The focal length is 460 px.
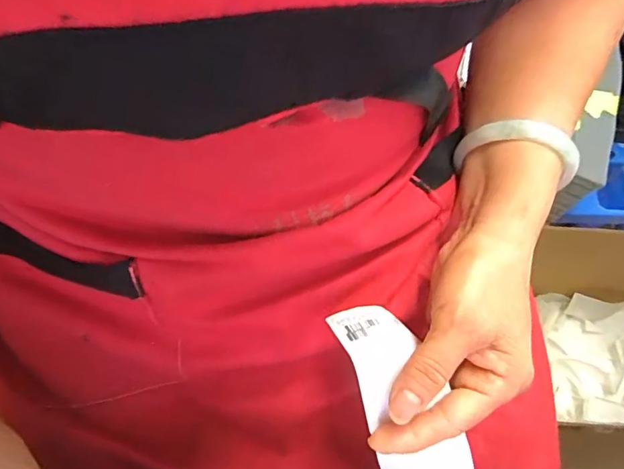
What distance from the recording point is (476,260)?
25.3 cm

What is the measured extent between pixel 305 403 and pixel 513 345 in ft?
0.523

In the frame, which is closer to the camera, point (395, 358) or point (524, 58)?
point (395, 358)

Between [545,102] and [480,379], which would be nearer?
[480,379]

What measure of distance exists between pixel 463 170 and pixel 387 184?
58 mm

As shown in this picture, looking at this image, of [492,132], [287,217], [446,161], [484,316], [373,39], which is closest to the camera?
[373,39]

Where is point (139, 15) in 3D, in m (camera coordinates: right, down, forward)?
(-0.058, -0.071, 0.155)

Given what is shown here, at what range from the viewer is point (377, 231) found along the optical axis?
289 mm

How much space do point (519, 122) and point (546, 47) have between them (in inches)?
2.31

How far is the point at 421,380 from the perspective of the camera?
0.236 meters

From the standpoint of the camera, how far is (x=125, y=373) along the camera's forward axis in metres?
0.304

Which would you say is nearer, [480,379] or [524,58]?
[480,379]

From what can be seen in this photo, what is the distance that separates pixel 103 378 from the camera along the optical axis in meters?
0.301

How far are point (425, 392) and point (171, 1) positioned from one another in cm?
20.7

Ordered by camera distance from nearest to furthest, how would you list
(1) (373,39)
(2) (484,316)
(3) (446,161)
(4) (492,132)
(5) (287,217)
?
1. (1) (373,39)
2. (2) (484,316)
3. (5) (287,217)
4. (4) (492,132)
5. (3) (446,161)

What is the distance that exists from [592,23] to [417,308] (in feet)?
0.660

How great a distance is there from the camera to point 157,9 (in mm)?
156

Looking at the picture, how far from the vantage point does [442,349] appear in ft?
0.769

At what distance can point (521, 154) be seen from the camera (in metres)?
0.284

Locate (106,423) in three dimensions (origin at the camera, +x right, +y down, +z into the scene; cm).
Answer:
(-15.0, 13.8, 30.8)

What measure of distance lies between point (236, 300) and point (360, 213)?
0.091 meters

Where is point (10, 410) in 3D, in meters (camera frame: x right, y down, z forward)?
(-0.207, 0.121, 0.283)

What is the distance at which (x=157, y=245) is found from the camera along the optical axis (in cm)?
24.2
